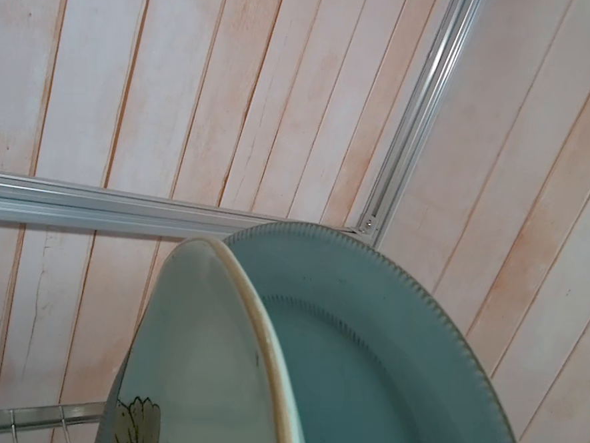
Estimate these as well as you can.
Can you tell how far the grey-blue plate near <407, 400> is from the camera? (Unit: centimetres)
13.7

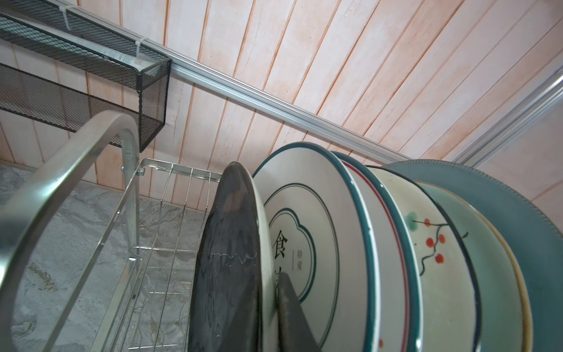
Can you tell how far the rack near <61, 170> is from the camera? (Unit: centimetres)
10.1

